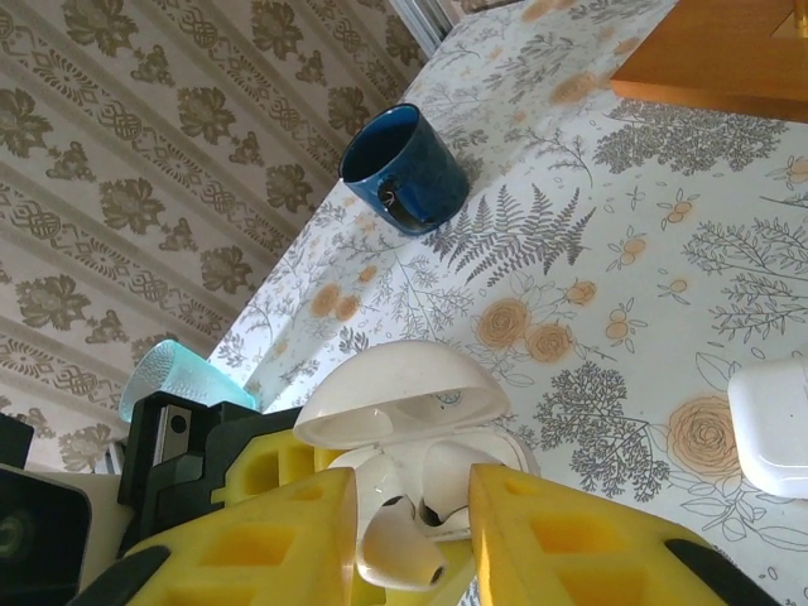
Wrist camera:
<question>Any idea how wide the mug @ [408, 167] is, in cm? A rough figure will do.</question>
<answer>Looks like 8cm.</answer>
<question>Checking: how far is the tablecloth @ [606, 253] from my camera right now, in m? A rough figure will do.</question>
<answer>Its depth is about 0.33m.</answer>
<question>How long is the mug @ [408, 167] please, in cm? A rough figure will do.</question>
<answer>About 12cm.</answer>
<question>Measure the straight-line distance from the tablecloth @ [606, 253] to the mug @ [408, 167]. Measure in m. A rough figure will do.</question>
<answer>I get 0.17m.</answer>
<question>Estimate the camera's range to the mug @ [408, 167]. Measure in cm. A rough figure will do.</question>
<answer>40cm or so.</answer>
